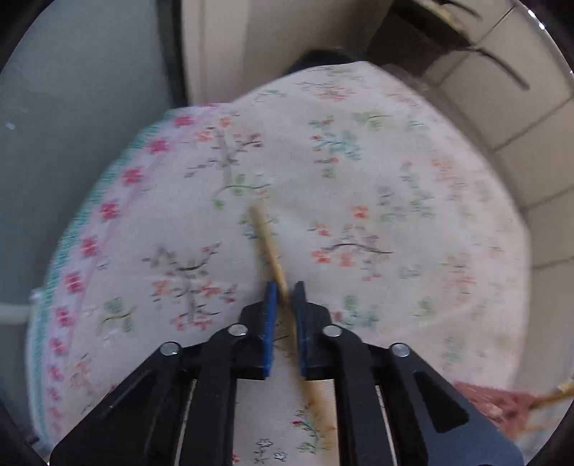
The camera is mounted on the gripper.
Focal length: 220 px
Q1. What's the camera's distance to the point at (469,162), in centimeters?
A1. 20.9 centimeters.

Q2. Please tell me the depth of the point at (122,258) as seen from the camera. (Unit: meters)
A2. 0.111 meters.

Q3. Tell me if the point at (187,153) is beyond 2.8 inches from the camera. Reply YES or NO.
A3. YES.

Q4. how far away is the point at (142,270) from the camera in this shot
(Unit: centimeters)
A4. 11.3 centimeters.

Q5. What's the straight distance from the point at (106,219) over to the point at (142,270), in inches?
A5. 1.9 inches.

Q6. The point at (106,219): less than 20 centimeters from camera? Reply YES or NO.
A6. YES.

